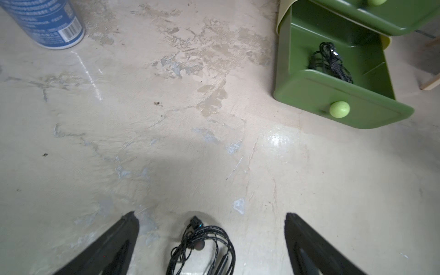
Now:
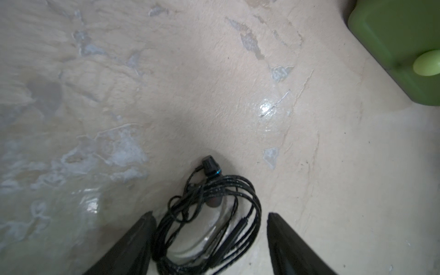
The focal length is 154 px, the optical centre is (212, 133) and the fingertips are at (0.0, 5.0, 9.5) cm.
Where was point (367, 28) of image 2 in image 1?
[290, 97]
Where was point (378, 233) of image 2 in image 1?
[360, 249]
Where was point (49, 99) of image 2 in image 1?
[106, 205]
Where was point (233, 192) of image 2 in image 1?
[212, 238]
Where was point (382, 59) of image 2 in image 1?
[311, 111]
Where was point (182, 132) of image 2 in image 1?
[176, 204]
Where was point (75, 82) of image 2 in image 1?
[117, 193]
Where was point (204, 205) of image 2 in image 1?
[194, 249]
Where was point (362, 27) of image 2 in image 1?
[286, 97]
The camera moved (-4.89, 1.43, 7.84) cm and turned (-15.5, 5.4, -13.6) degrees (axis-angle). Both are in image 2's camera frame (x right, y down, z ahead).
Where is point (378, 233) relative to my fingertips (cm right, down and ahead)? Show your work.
Match in image 1: (360, 249)
Lens distortion: small
With the camera's turn undone = (360, 249) rotated by (15.5, -5.4, 13.6) degrees = (295, 211)
Shift in x = 295 - 378 = -83 px
Pixels from centre = 295 - 212 = 83 px
Depth = (focal length · move right - pixels from centre · move ahead) / shift = (154 · (-4.89) - 83 · 7.84) / (-83) = (-753.06 - 650.72) / (-83) = -1403.78 / (-83) = 16.9 cm
Right of the camera ≈ 18.2 cm
Down from the camera ≈ 10.3 cm
From the fingertips = (right, down, depth) - fingertips = (18.2, 10.3, 16.9) - (0.0, 5.0, 9.5) = (18.2, 5.3, 7.4) cm
Would closing now pinch that exact spot? no
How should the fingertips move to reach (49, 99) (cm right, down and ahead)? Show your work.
Match in image 1: (106, 205)
Lens distortion: small, but non-square pixels can throw off triangulation
Depth by eye ≈ 8.0 cm
Right of the camera = (x - centre x) · depth / focal length = (49 - 212) · 8.0 / 154 = -8.5 cm
Down from the camera = (y - centre y) · depth / focal length = (99 - 133) · 8.0 / 154 = -1.8 cm
From the fingertips = (right, down, depth) - fingertips = (-8.5, -1.8, 8.0) - (0.0, 5.0, 9.5) = (-8.5, -6.8, -1.5) cm
Would closing now pinch that exact spot? no
